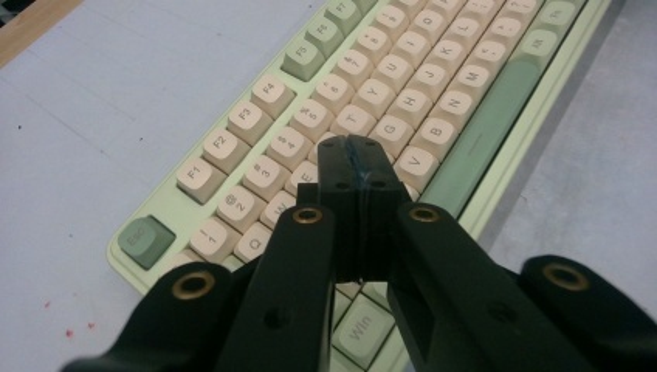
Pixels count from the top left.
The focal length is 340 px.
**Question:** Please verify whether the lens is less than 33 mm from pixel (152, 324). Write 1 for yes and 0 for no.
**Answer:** 0

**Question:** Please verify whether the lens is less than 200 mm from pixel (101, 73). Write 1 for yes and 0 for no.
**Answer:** 0

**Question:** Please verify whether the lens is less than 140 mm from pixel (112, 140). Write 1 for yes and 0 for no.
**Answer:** 0

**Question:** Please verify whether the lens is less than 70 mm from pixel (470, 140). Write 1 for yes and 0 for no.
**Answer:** 0

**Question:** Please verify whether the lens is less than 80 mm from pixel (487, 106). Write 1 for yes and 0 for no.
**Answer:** 0

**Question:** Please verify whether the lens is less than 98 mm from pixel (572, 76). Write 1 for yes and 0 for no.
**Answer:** 0

